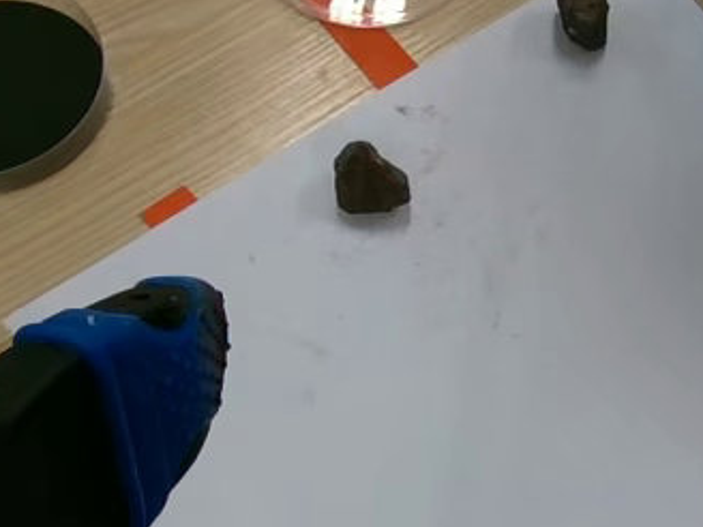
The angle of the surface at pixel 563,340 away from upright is 89 degrees.
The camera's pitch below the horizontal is 65 degrees.
